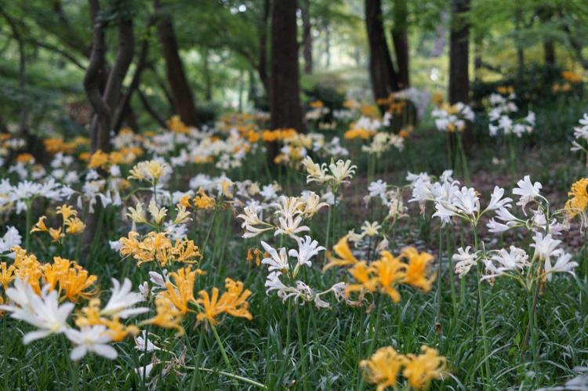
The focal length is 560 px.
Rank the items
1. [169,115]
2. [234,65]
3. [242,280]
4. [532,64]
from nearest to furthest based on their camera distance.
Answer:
[242,280] → [532,64] → [234,65] → [169,115]

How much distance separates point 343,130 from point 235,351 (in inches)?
345

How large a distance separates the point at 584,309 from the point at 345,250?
2.10m

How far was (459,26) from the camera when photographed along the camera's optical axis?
7945 millimetres

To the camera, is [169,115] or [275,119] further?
[169,115]

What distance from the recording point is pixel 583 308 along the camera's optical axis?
2.83 m

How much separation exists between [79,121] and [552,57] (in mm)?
12267

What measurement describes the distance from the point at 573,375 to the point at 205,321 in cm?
165

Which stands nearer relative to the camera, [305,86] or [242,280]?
[242,280]

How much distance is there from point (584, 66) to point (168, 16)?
8.00m

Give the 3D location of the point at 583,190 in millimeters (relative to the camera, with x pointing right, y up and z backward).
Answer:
(1024, 17, -1987)

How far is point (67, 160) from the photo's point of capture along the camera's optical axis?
6.50 m

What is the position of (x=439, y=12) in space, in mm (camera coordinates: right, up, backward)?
(2606, 3273, -10078)

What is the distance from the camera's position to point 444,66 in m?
18.5

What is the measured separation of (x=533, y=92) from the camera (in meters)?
11.0

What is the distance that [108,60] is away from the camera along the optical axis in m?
15.4

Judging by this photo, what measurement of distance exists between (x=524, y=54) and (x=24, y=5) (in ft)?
35.6

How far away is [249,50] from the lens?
1125 centimetres

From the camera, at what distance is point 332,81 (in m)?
16.9

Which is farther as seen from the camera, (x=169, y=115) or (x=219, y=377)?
(x=169, y=115)

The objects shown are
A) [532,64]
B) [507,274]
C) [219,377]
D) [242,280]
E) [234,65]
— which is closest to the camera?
[507,274]

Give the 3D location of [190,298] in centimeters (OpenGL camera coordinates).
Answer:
(-26, -26, -143)

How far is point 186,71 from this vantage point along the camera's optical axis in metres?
17.0
